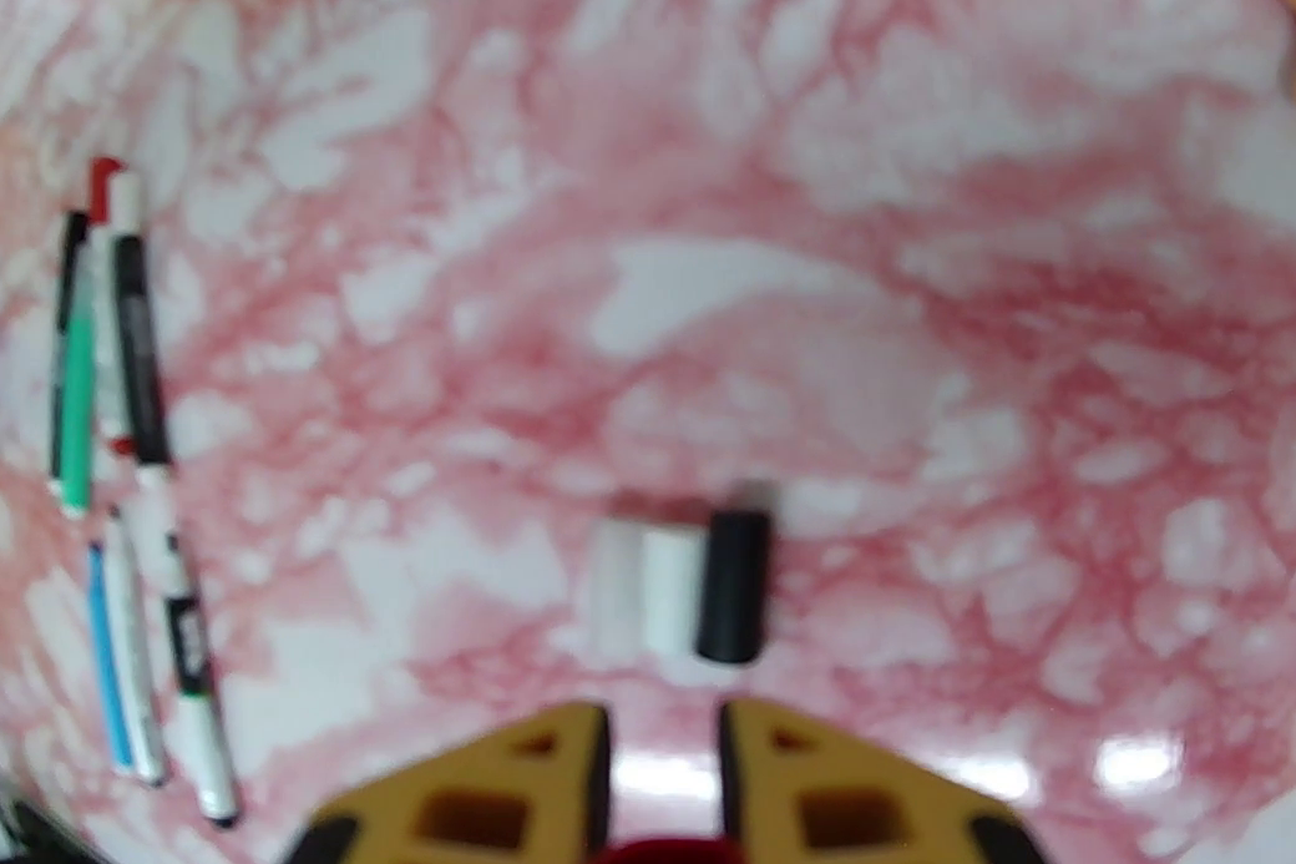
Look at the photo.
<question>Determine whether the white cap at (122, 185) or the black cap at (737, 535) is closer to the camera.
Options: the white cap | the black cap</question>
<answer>the black cap</answer>
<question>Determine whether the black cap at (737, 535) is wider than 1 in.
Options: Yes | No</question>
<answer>No</answer>
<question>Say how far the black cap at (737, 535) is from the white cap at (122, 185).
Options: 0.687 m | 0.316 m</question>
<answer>0.316 m</answer>
